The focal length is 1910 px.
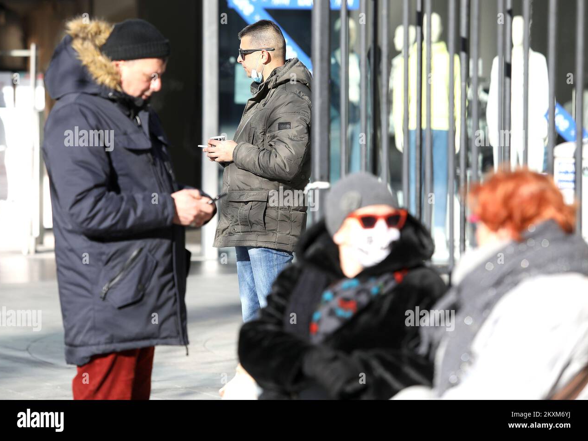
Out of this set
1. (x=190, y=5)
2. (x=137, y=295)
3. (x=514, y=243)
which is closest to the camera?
(x=514, y=243)

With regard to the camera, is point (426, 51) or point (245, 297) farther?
point (245, 297)

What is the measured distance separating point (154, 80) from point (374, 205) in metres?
1.14

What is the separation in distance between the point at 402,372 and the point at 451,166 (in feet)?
7.29

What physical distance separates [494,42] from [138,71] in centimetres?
1442

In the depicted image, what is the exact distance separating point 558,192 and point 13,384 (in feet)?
18.9

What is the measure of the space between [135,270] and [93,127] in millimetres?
508

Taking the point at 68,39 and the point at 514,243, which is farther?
the point at 68,39

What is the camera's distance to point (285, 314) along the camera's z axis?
240 inches

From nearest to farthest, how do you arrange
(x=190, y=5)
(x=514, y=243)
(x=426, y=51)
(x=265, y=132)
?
(x=514, y=243), (x=426, y=51), (x=265, y=132), (x=190, y=5)

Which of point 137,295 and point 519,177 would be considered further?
point 137,295

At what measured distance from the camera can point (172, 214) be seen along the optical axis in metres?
6.62

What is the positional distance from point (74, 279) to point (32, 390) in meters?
3.85

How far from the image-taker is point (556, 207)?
531cm

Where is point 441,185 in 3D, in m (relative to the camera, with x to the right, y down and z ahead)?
(1.48, -0.35, 19.16)

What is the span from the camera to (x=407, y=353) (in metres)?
5.69

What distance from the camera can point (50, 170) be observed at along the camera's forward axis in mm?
6508

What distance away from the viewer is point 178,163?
96.1 ft

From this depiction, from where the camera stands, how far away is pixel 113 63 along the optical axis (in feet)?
21.8

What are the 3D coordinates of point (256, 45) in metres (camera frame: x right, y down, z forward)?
(-0.19, -0.87, 9.47)

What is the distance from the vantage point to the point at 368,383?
5.57 m

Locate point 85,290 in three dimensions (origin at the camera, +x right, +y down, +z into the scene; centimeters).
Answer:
(-71, 24, 649)
